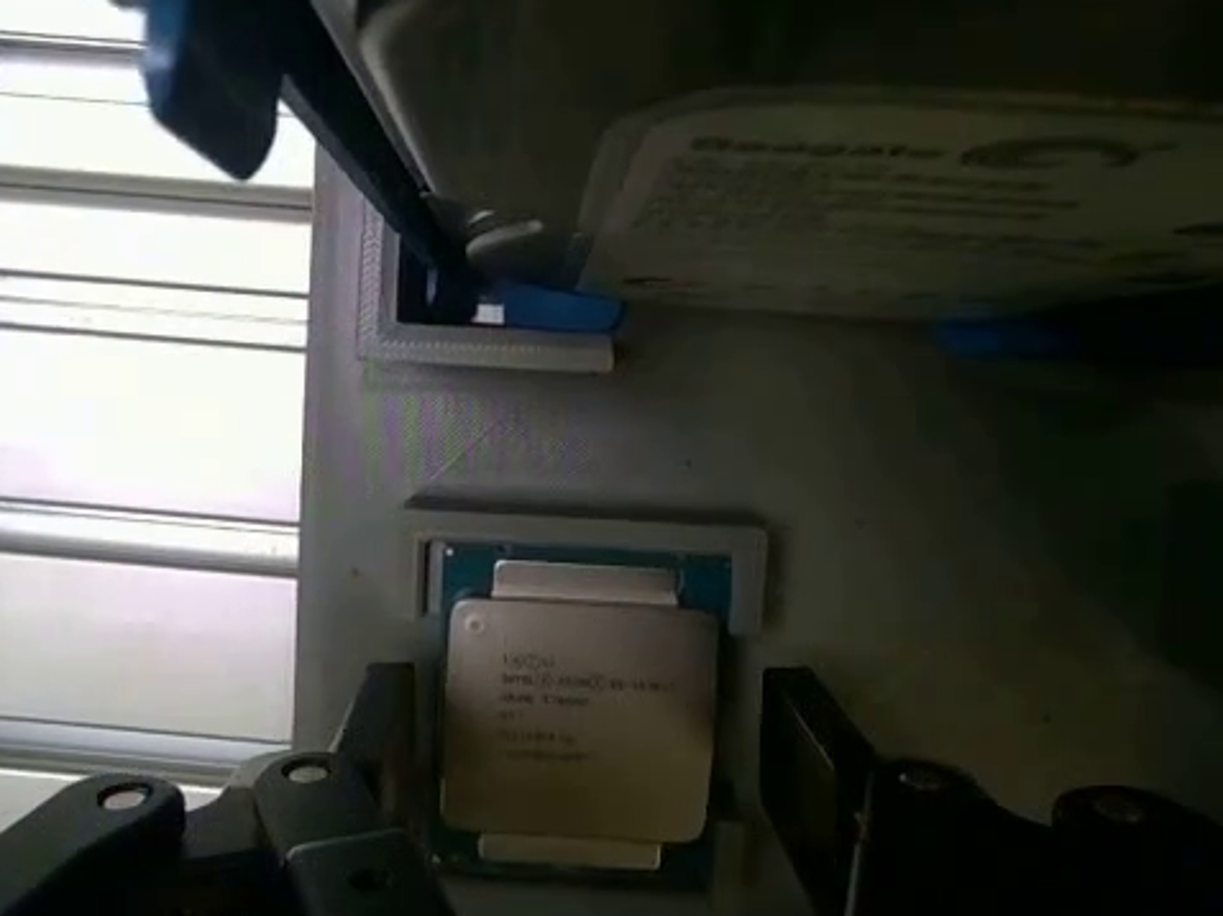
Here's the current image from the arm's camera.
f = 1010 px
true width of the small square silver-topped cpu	4.1 centimetres
